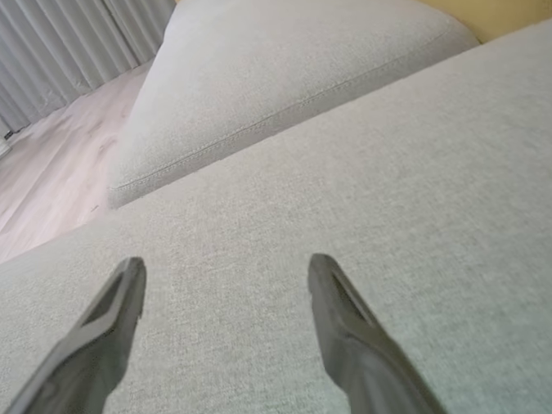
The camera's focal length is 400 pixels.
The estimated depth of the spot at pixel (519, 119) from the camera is 25.6 cm.
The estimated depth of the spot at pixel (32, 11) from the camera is 313.8 cm.
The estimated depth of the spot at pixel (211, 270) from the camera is 24.1 cm.
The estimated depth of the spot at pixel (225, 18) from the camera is 101.6 cm.
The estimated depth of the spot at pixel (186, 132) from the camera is 56.7 cm.
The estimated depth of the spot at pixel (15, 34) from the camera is 319.5 cm.
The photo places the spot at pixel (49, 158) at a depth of 226.5 cm.
